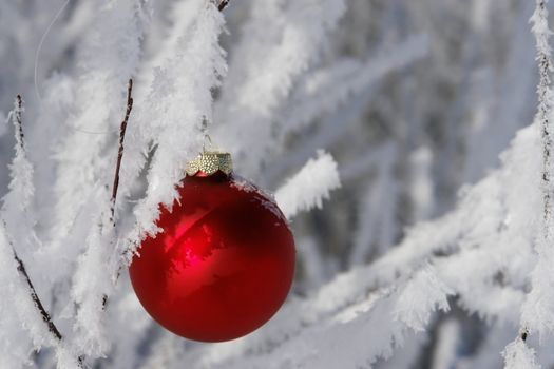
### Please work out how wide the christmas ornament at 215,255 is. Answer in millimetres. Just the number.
54

